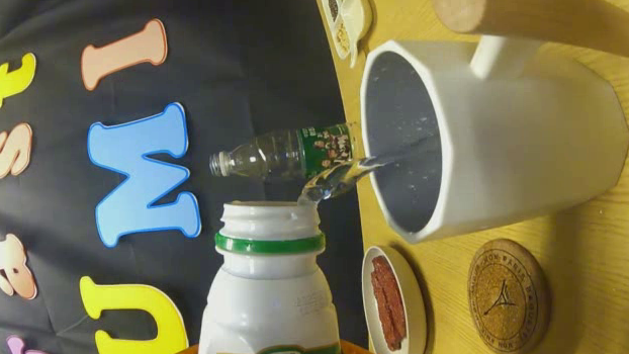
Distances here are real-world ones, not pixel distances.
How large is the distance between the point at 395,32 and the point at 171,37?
2.392ft

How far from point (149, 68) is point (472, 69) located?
908mm

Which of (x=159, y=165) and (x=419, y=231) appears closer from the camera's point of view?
(x=419, y=231)

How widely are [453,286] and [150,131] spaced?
783 mm

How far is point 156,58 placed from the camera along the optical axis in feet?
2.57

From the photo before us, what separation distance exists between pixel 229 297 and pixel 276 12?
2.986 feet

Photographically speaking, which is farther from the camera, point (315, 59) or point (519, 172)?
point (315, 59)

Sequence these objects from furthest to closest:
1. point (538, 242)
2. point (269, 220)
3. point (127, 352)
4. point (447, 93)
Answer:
point (127, 352) > point (538, 242) > point (269, 220) > point (447, 93)

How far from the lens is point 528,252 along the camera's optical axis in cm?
15.0

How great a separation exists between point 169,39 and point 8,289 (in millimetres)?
1072

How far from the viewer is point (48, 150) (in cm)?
74.9

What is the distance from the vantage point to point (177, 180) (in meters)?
0.75

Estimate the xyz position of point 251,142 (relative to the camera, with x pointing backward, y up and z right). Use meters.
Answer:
(-0.369, 0.046, -0.070)

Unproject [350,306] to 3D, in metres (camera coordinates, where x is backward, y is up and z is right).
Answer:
(-0.723, -0.346, 0.092)

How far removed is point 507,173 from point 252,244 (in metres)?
0.08

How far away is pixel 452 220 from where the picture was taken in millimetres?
90

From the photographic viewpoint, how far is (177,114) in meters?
0.77

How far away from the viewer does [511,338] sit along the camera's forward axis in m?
0.15

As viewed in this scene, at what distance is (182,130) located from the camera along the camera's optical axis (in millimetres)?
770

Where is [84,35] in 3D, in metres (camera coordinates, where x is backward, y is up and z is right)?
(-0.777, 0.551, -0.698)

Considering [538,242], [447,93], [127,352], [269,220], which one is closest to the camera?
[447,93]

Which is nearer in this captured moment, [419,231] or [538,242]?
[419,231]

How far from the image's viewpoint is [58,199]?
0.73 m
